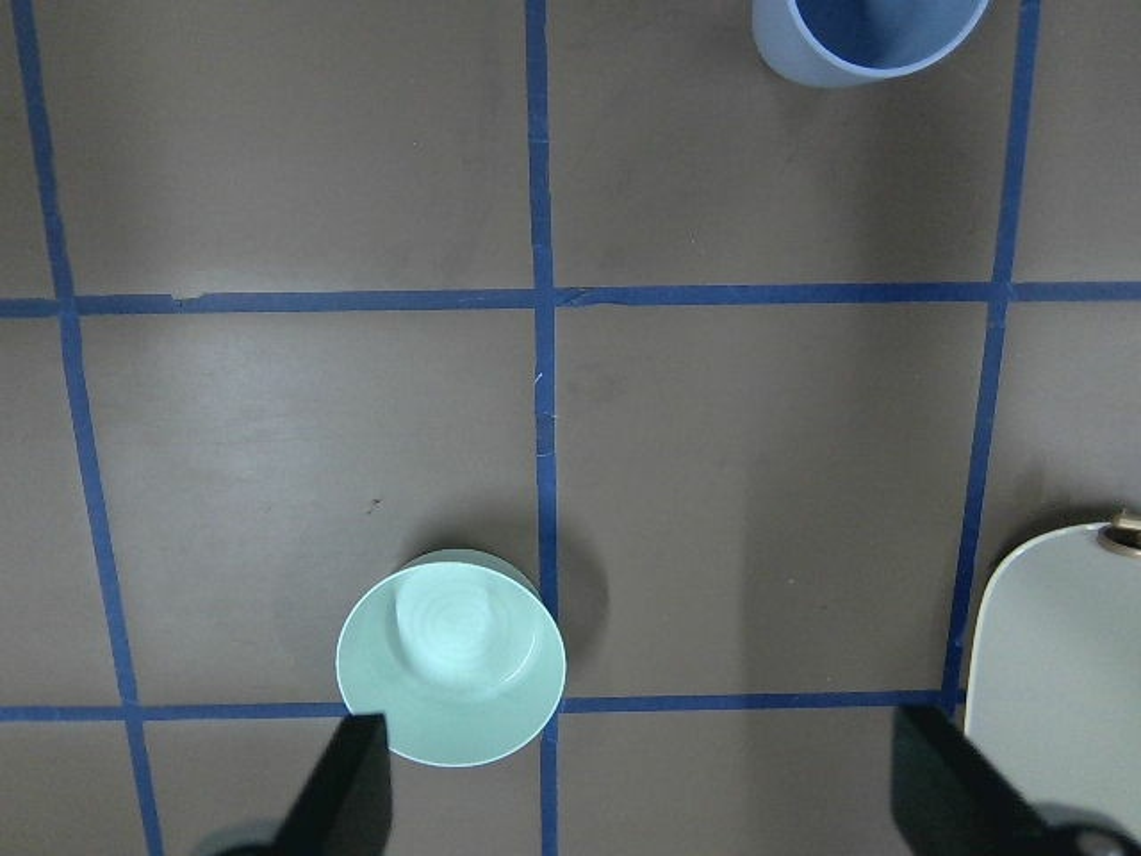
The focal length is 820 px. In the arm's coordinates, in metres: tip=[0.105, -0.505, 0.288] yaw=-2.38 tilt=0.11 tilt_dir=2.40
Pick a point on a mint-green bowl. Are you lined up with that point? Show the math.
Mint-green bowl: at (450, 650)
Where the gripper would land: (594, 430)
Offset right in the image ≈ -0.083 m
Offset up in the image ≈ -0.129 m
Image right, in the arm's axes = (cos(yaw), sin(yaw)) = (cos(-2.38), sin(-2.38)) = (-0.724, -0.690)
Image up, in the arm's axes = (-sin(yaw), cos(yaw)) = (0.690, -0.724)
Move = offset right × image right + offset up × image up = -0.083 × (-0.724, -0.690) + (-0.129) × (0.690, -0.724) = (-0.029, 0.151) m
Target = tip + move = (0.105, -0.505) + (-0.029, 0.151) = (0.076, -0.354) m
Distance to move = √((-0.029)² + 0.151²) = 0.154 m
Lined up (within 0.02 m)? 0.154 ≥ 0.02, so no
